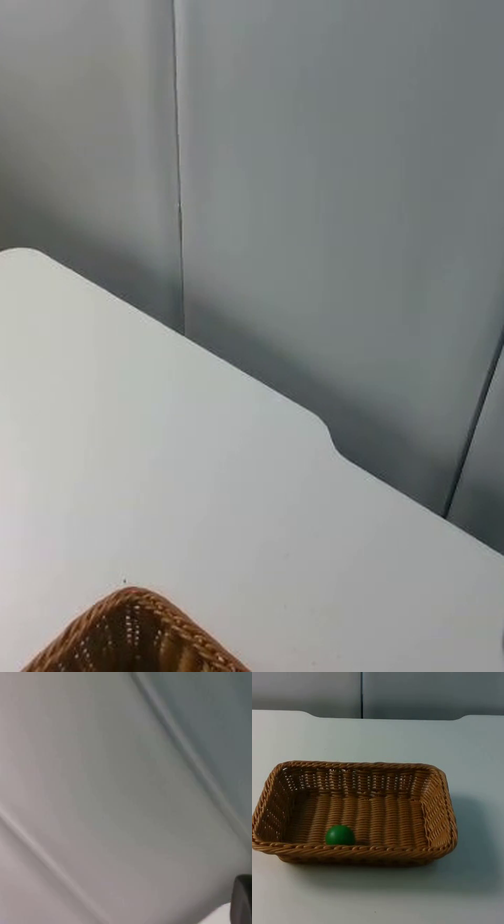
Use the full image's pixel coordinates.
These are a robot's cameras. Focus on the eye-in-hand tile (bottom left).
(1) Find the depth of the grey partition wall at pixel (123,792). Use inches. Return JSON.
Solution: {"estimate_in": 26.2}
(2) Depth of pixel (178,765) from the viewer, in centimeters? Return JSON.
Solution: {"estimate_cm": 67.2}
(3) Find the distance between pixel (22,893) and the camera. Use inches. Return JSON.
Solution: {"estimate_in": 26.9}
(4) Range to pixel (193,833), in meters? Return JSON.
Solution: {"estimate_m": 0.708}
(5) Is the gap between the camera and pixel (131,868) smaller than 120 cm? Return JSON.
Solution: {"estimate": true}
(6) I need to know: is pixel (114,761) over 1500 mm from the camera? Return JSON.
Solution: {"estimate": false}
